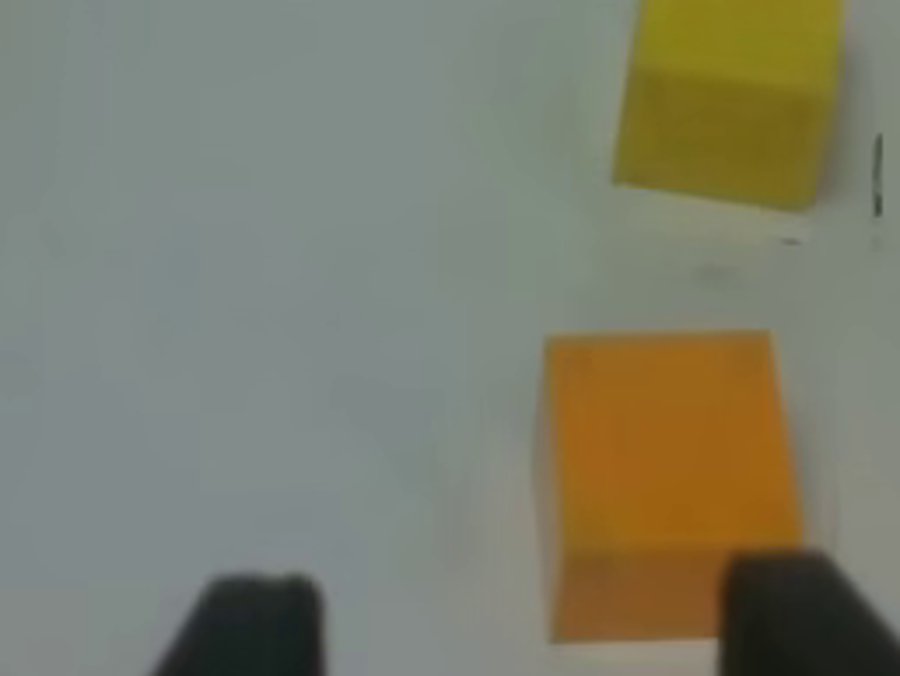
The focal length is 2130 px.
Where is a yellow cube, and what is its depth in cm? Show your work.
Location: (733, 57)
Opposite edges: (628, 48), (839, 80)
Size in the image = sqrt((839 - 628)**2 + (80 - 48)**2) = 213 px
True size ~ 4.1 cm
Depth = focal length * true size / size in the image = 2130 * 4.1 / 213 = 41.0 cm
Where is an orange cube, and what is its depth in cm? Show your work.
Location: (670, 478)
Opposite edges: (668, 336), (676, 640)
Size in the image = sqrt((676 - 668)**2 + (640 - 336)**2) = 304 px
True size ~ 5.4 cm
Depth = focal length * true size / size in the image = 2130 * 5.4 / 304 = 37.8 cm
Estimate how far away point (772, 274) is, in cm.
43.1
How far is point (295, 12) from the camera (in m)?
0.471
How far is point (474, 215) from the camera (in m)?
0.438
